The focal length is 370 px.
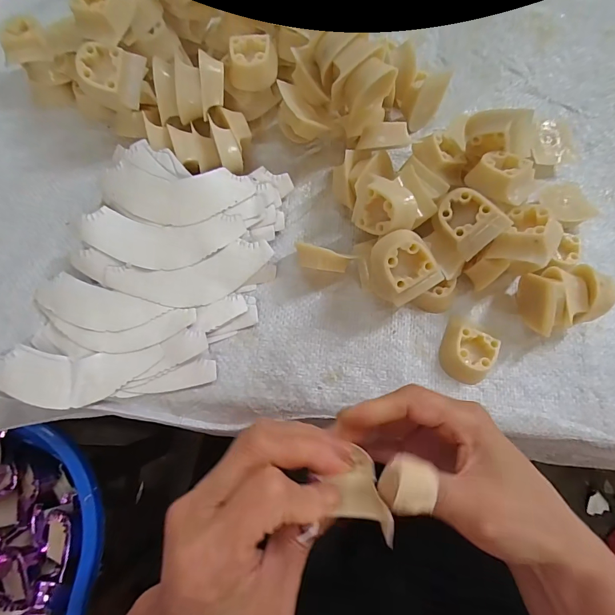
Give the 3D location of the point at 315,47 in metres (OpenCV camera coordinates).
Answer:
(0.006, -0.184, 0.263)

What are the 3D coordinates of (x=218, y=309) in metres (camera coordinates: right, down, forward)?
(-0.065, 0.001, 0.273)

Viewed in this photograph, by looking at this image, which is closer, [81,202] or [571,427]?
[571,427]

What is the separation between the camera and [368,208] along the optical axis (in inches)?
10.49

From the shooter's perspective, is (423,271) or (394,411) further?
(423,271)

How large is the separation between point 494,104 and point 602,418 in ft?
0.924

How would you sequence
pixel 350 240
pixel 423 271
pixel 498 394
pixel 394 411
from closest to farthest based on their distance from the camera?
pixel 394 411
pixel 423 271
pixel 498 394
pixel 350 240

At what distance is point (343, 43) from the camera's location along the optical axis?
10.07 inches

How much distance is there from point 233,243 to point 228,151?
0.225 feet

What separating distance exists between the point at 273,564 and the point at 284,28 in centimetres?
35.6

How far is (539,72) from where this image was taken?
36.3cm

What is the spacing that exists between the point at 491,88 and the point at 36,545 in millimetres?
612

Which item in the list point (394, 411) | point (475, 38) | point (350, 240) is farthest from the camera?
point (475, 38)

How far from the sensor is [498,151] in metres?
0.267

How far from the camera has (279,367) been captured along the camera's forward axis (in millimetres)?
271

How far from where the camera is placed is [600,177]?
1.095 ft

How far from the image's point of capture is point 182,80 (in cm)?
26.8

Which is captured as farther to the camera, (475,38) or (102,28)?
(475,38)

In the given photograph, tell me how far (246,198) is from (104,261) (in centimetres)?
11.0

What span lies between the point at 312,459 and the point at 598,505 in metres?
1.089

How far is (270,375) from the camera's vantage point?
0.883 feet

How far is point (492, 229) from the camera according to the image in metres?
0.249

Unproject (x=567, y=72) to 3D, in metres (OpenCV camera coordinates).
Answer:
(0.259, -0.234, 0.373)
